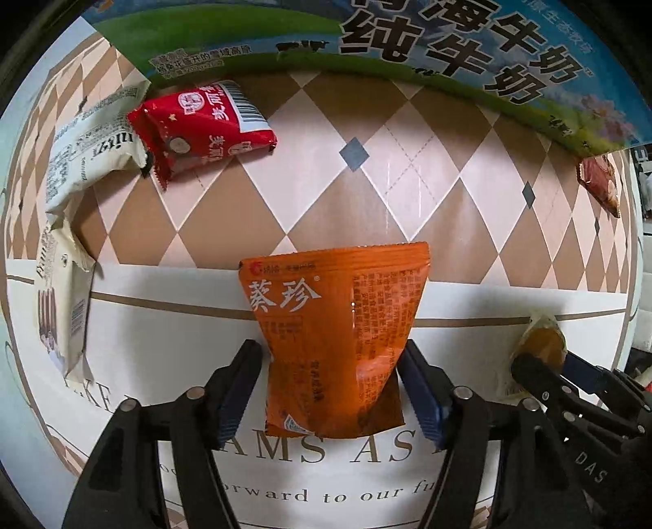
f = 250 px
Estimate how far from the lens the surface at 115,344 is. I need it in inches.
About 4.4 inches.
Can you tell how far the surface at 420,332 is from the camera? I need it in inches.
About 4.8 inches.
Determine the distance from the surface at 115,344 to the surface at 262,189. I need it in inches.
About 5.2 inches.
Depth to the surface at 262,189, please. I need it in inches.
About 4.6 inches.
